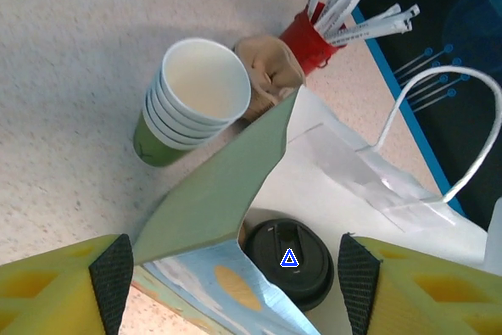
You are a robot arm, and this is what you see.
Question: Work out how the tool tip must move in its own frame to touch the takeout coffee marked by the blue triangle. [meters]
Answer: 0.050 meters to the right, 0.168 meters down, 0.150 meters forward

